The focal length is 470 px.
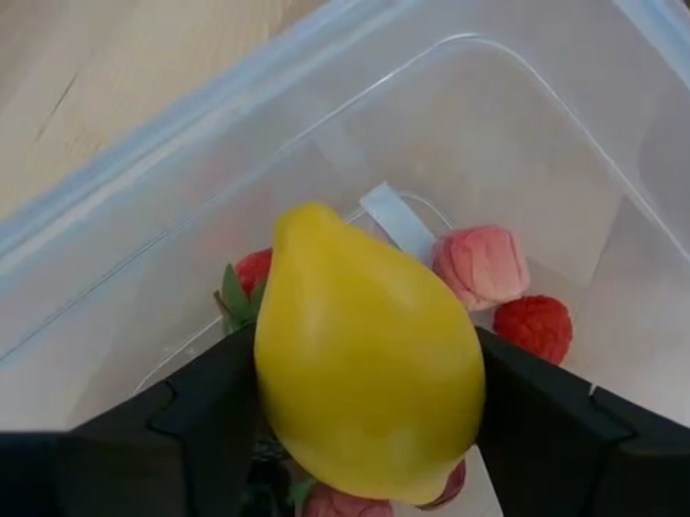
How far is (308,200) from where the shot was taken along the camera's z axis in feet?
0.539

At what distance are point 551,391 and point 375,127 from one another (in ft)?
0.411

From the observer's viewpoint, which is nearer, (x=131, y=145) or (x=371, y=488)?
(x=371, y=488)

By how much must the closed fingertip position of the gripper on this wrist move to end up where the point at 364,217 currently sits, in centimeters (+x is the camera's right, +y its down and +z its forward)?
(0.2, -3.5, 5.9)

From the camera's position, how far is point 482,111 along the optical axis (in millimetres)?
181

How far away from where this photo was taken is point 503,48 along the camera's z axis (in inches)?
7.24

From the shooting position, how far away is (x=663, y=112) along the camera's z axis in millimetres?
188

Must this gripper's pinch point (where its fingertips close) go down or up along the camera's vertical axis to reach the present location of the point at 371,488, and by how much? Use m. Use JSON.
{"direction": "down", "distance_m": 0.022}

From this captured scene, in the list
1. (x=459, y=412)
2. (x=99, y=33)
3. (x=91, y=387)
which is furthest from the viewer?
(x=99, y=33)

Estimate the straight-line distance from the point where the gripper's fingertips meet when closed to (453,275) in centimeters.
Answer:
5.3

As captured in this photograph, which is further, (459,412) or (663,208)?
(663,208)

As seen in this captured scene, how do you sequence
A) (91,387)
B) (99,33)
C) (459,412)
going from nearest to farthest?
1. (459,412)
2. (91,387)
3. (99,33)

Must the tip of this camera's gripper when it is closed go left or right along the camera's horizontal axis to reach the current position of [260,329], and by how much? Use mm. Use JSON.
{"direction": "left", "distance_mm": 21}

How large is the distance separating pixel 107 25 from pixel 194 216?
0.267 feet

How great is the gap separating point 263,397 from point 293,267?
0.026 m

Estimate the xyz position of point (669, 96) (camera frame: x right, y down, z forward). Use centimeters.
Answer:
(12.8, -6.4, 19.0)

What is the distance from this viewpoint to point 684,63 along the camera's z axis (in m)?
0.192

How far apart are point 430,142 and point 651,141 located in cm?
8.8

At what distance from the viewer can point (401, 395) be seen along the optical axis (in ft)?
0.261

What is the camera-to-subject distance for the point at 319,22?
17.9 cm

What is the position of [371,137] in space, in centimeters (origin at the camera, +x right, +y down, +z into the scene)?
(1.0, -4.5, 17.4)

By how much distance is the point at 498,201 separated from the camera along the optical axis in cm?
17.7

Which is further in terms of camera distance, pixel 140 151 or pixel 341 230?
pixel 140 151

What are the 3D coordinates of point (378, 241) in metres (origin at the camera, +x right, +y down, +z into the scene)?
(0.007, -0.003, 0.094)

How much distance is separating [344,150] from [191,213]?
5.9cm

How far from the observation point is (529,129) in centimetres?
18.3

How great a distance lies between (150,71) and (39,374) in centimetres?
11.2
